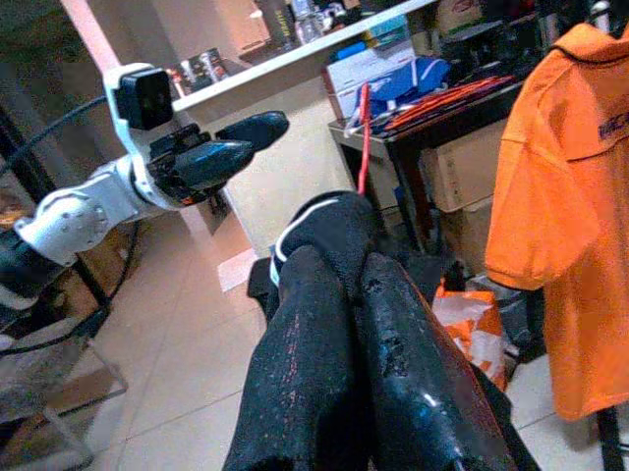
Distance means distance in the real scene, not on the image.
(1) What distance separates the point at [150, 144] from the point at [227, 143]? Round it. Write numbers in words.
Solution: eight centimetres
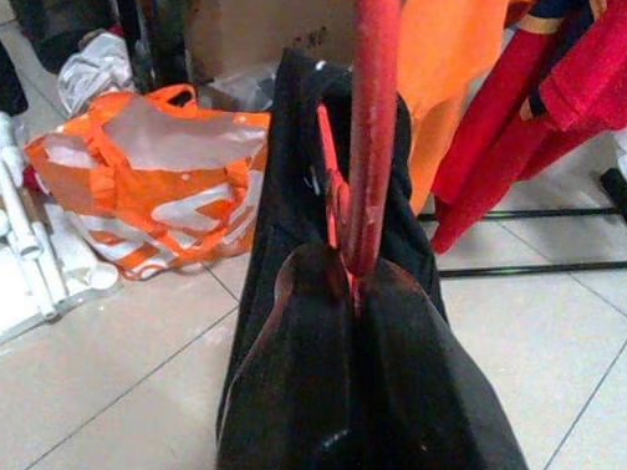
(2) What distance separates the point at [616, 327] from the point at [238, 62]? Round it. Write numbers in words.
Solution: eighty-nine centimetres
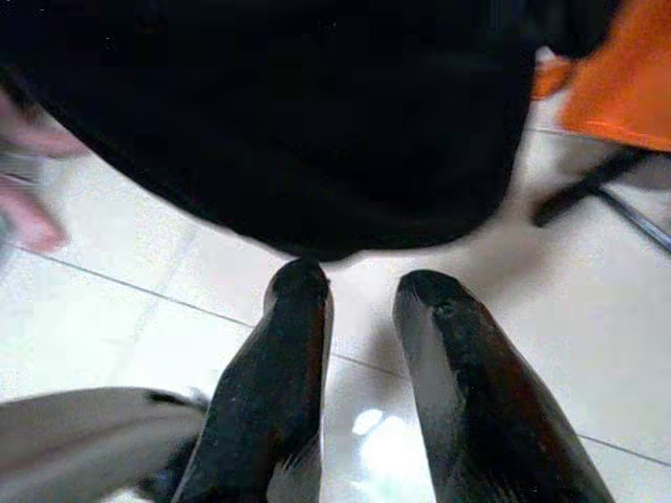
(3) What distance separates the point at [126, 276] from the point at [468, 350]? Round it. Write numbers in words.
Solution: ninety-seven centimetres
